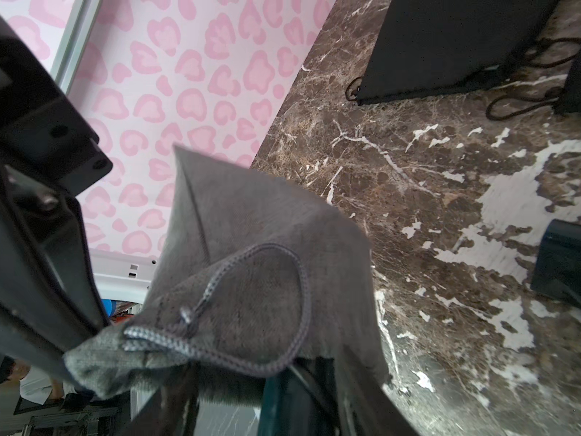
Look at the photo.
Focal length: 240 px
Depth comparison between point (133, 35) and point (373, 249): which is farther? point (133, 35)
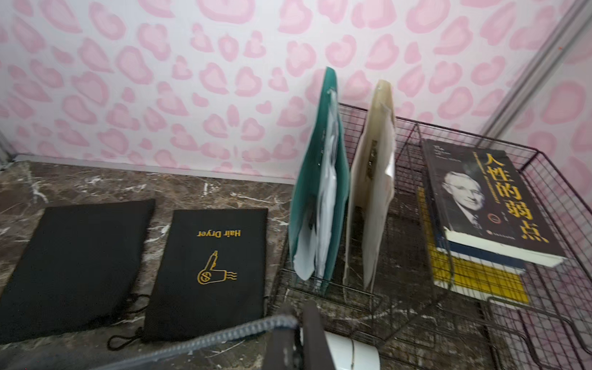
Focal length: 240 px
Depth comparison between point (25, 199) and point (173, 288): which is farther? point (25, 199)
